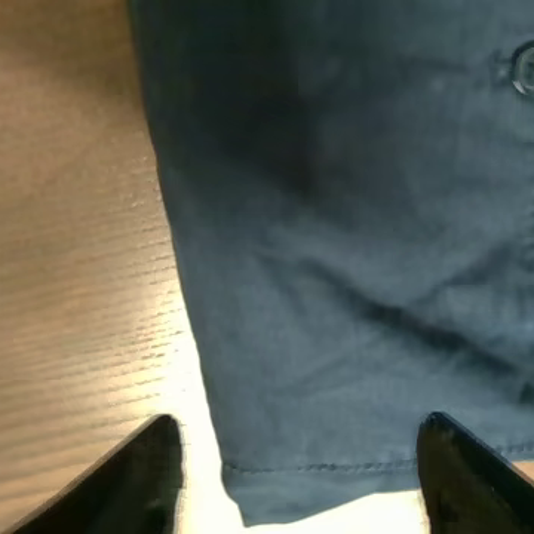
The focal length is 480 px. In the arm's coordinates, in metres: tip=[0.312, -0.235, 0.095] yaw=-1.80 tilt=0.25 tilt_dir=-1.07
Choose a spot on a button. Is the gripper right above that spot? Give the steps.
Button: pixel (533, 58)
Going straight down, the gripper lands at: (253, 286)
Gap right in the picture: about 0.102 m
Gap up in the picture: about 0.084 m
Picture right, in the arm's axes = (cos(yaw), sin(yaw)) = (cos(-1.80), sin(-1.80)) = (-0.227, -0.974)
Picture up, in the arm's axes = (-sin(yaw), cos(yaw)) = (0.974, -0.227)
Move = gap right * picture right + gap up * picture up = 0.102 * (-0.227, -0.974) + 0.084 * (0.974, -0.227) = (0.059, -0.118) m
Target = tip + move = (0.312, -0.235) + (0.059, -0.118) = (0.371, -0.353) m
Distance to move = sqrt(0.059^2 + (-0.118)^2) = 0.132 m
Lined up (within 0.02 m)? 0.132 >= 0.02, so no
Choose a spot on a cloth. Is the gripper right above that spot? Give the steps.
Cloth: pixel (467, 172)
Going straight down, the gripper lands at: (253, 286)
Gap right in the picture: about 0.082 m
Gap up in the picture: about 0.043 m
Picture right, in the arm's axes = (cos(yaw), sin(yaw)) = (cos(-1.80), sin(-1.80)) = (-0.227, -0.974)
Picture up, in the arm's axes = (-sin(yaw), cos(yaw)) = (0.974, -0.227)
Move = gap right * picture right + gap up * picture up = 0.082 * (-0.227, -0.974) + 0.043 * (0.974, -0.227) = (0.023, -0.090) m
Target = tip + move = (0.312, -0.235) + (0.023, -0.090) = (0.335, -0.325) m
Distance to move = sqrt(0.023^2 + (-0.090)^2) = 0.093 m
Lined up (within 0.02 m)? 0.093 >= 0.02, so no
